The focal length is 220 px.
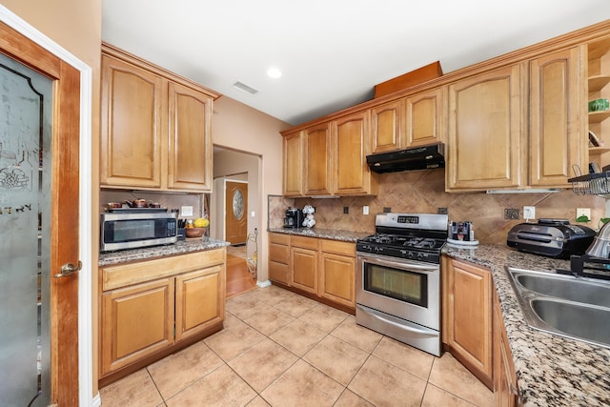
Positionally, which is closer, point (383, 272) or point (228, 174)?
point (383, 272)

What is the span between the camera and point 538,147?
168 centimetres

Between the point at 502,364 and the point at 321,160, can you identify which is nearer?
the point at 502,364

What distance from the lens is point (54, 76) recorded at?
1.05 m

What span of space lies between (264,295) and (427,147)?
263 cm

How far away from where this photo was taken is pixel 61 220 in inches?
43.0

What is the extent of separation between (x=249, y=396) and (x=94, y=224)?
1.45 metres

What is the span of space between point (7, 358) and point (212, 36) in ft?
7.32

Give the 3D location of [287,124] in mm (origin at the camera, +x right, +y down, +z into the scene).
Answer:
(-292, -1311, 3641)

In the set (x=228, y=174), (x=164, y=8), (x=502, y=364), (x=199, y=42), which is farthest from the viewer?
(x=228, y=174)

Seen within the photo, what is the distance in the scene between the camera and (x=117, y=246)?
165 centimetres

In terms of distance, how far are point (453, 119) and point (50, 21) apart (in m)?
2.75

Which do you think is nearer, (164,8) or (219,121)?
(164,8)

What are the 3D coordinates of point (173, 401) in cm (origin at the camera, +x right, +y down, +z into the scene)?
(-83, 126, 140)

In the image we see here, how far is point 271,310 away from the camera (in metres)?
2.59

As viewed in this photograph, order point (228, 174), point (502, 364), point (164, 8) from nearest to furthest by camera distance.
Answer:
point (502, 364) → point (164, 8) → point (228, 174)

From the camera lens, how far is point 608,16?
60.3 inches

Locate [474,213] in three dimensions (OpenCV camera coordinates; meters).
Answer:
(1.71, 0.11, 2.22)

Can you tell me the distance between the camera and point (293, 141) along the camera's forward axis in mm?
3379

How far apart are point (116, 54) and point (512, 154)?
3.19m

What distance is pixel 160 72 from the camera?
1890 millimetres

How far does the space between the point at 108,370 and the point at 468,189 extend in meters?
3.10

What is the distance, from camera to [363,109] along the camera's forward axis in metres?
2.62
